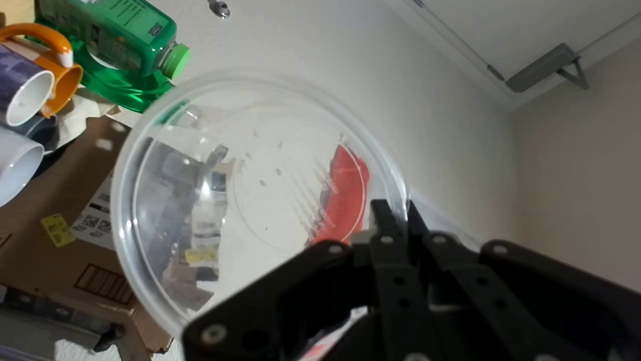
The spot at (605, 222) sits 1786 millimetres from the camera.
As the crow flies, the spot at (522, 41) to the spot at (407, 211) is 2470 millimetres.
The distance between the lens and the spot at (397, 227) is 139 millimetres.
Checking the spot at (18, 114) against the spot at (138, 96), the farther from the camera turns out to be the spot at (138, 96).
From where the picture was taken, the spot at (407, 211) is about 152 millimetres away.
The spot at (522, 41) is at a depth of 2175 millimetres.
